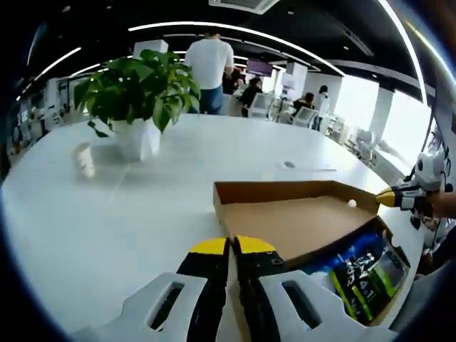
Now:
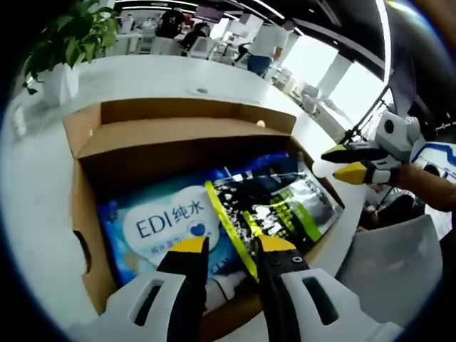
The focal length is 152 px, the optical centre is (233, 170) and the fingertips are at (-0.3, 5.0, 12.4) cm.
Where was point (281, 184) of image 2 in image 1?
[373, 260]
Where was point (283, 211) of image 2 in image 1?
[375, 280]
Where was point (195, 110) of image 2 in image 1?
[298, 191]
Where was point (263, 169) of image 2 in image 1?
[362, 250]
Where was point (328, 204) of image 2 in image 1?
[400, 267]
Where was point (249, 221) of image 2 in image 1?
[356, 293]
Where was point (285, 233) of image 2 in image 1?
[375, 295]
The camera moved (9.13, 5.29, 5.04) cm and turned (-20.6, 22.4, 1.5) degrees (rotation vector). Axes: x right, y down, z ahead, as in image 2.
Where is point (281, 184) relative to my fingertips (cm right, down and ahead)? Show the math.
Same point in image 1: (373, 260)
Lens distortion: too large to triangulate
Depth ≈ 18.6 cm
Right of the camera ≈ 6.1 cm
Down from the camera ≈ 1.7 cm
Offset = (right, down, depth) - fingertips = (6.1, 1.7, 18.6) - (-0.3, 5.0, 12.4) = (6.4, -3.3, 6.2) cm
Between the fingers? no
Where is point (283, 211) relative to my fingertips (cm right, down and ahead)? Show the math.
Same point in image 1: (375, 280)
Lens distortion: too large to triangulate
Depth ≈ 15.8 cm
Right of the camera ≈ 5.6 cm
Down from the camera ≈ 4.5 cm
Offset = (right, down, depth) - fingertips = (5.6, 4.5, 15.8) - (-0.3, 5.0, 12.4) = (5.9, -0.5, 3.4) cm
Between the fingers? no
